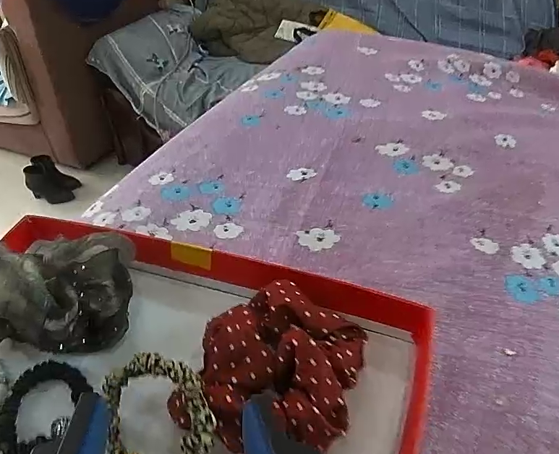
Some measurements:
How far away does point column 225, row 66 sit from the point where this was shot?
Roughly 1.484 m from the viewpoint.

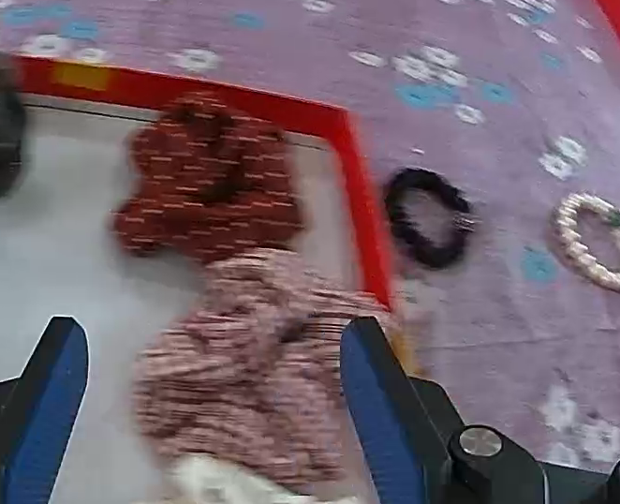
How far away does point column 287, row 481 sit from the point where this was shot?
Roughly 0.178 m from the viewpoint.

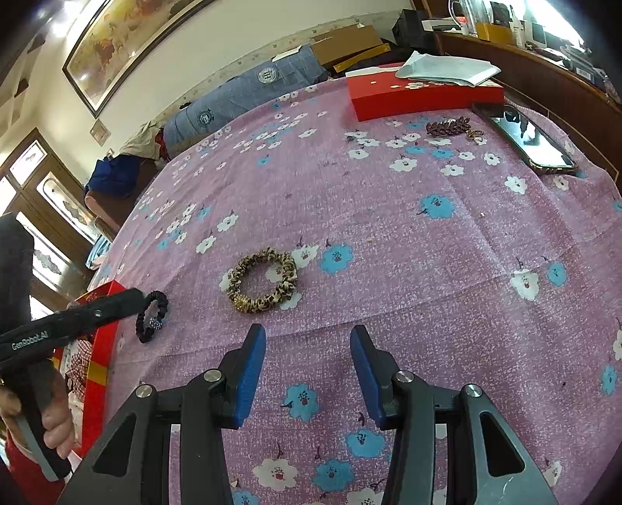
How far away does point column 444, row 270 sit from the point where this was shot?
Roughly 0.130 m from the viewpoint.

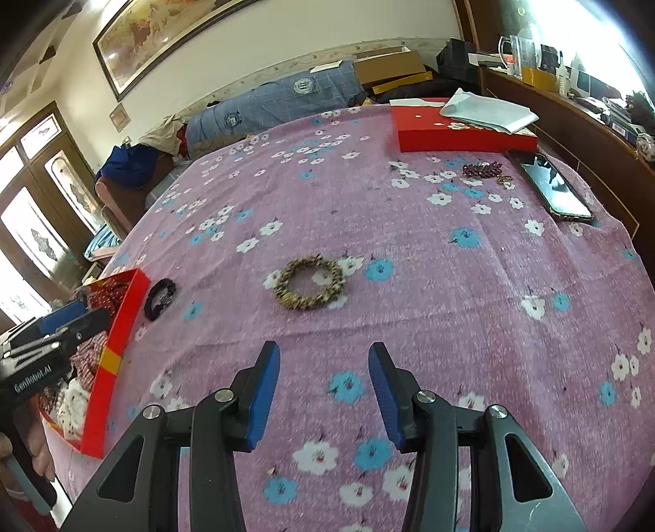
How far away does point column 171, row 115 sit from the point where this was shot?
Roughly 1.529 m from the viewpoint.

